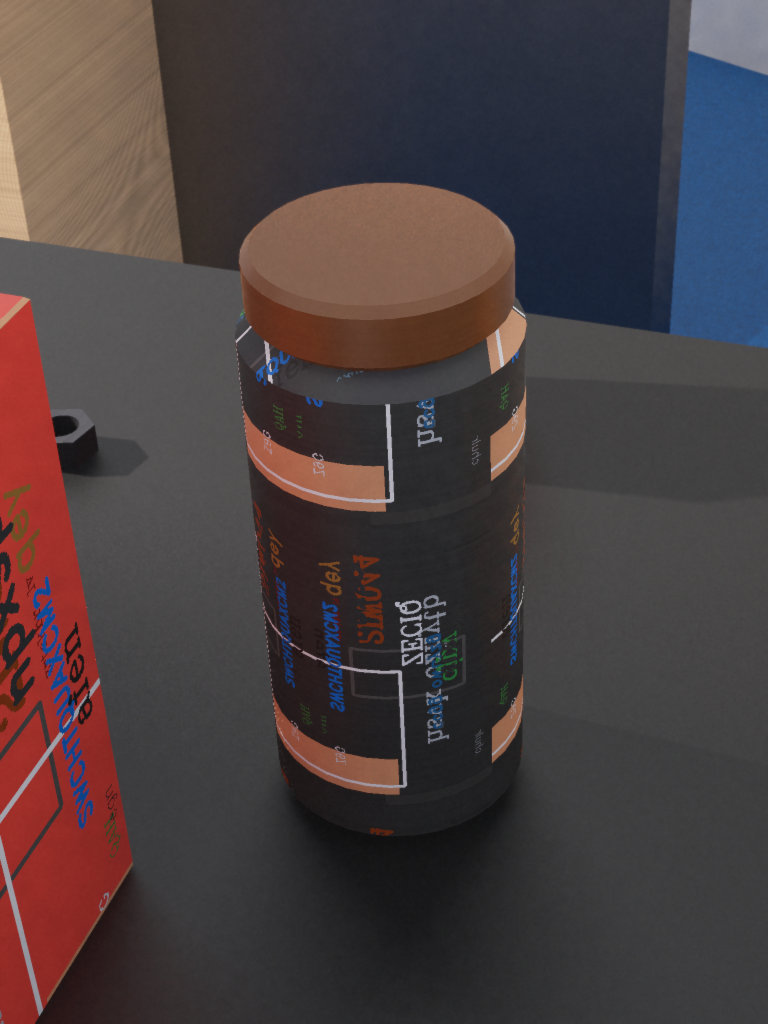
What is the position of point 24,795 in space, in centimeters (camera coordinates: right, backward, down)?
(-7.5, -36.6, 5.9)

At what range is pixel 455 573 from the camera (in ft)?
1.245

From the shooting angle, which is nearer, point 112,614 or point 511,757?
point 511,757

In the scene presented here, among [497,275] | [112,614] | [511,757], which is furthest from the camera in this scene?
[112,614]

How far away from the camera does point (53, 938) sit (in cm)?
39.1

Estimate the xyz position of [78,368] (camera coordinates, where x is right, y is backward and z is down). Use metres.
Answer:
(-0.106, -0.611, -0.050)

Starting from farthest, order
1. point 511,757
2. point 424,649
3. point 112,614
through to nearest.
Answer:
point 112,614 > point 511,757 > point 424,649

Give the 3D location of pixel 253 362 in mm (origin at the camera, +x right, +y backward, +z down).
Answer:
(-27, -362, -31)

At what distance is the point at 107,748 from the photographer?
1.314 ft

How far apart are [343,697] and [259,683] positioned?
8.2 centimetres

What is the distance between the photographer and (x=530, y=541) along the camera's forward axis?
1.715ft

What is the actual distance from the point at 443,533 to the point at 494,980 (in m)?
0.104

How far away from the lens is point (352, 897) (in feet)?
1.366

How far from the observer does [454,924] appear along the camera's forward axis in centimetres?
40.9

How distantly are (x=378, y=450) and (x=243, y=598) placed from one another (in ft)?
0.526

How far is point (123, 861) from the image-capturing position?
1.379ft

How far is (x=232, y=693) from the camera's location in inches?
18.69

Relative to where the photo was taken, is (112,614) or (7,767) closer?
(7,767)

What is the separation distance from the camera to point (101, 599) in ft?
1.670

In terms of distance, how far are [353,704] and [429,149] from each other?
173.3cm

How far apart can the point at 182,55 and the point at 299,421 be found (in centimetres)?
184.2

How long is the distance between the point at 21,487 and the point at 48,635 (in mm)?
37
